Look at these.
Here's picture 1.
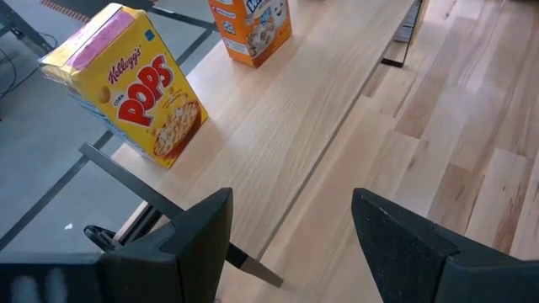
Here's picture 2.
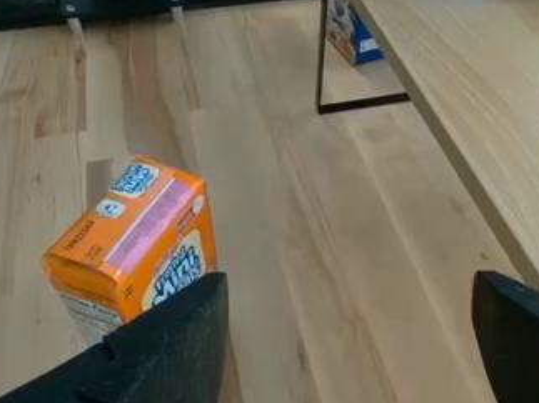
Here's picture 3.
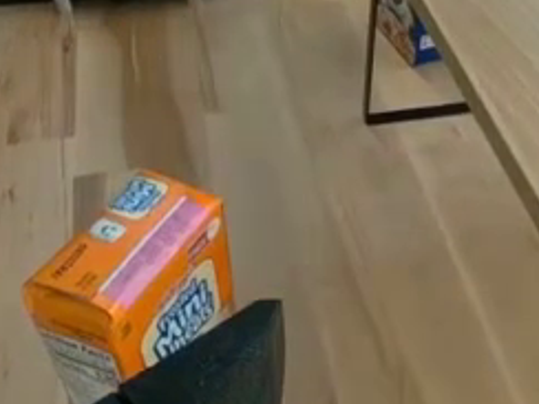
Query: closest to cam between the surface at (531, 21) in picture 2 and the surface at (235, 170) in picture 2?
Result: surface at (531, 21) in picture 2
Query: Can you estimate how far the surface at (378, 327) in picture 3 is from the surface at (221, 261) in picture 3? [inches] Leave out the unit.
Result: 5
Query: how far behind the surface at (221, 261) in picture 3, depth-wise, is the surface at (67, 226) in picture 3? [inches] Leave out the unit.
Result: 5
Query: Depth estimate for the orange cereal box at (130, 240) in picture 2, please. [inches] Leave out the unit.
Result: 10
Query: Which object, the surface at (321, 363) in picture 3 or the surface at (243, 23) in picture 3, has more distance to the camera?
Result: surface at (243, 23) in picture 3
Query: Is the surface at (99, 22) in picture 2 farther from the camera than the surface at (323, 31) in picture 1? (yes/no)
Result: yes
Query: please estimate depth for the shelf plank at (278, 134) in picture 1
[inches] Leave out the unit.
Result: 10
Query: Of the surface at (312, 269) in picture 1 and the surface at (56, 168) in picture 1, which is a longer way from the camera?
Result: surface at (56, 168) in picture 1
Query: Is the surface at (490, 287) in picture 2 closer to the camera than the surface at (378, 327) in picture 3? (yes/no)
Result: yes
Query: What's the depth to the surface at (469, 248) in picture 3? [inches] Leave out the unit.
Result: 17
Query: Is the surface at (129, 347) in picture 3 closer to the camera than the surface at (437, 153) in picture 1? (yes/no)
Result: yes
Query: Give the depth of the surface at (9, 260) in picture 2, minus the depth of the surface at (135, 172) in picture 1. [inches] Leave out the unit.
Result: 5
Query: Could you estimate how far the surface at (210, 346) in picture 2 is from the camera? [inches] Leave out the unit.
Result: 4
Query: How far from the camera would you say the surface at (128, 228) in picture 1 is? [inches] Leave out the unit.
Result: 15
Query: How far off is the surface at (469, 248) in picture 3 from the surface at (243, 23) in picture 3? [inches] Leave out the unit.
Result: 12
